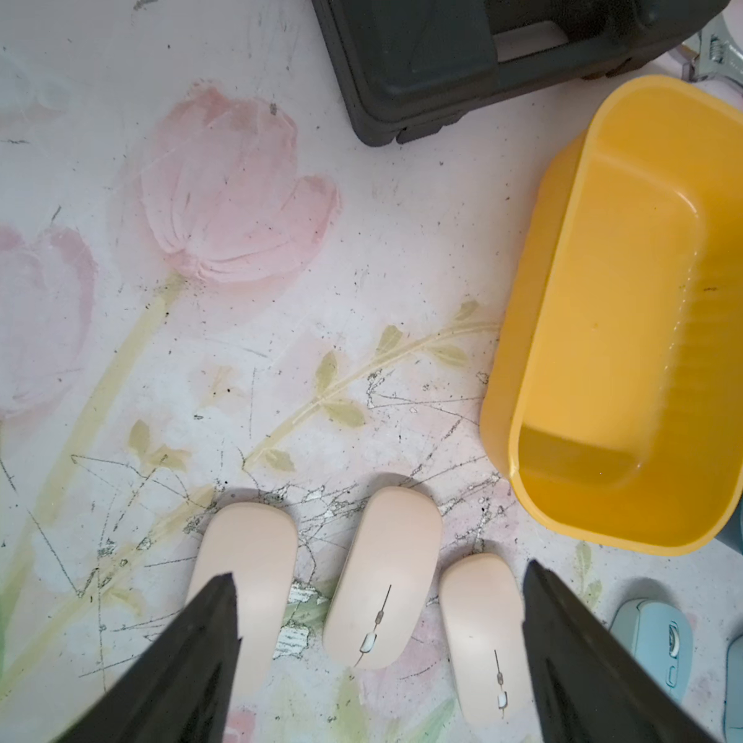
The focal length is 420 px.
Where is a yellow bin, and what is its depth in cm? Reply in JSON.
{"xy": [649, 308], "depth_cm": 30.5}
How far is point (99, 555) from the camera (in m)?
0.242
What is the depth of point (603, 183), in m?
0.291
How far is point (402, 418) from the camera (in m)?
0.276
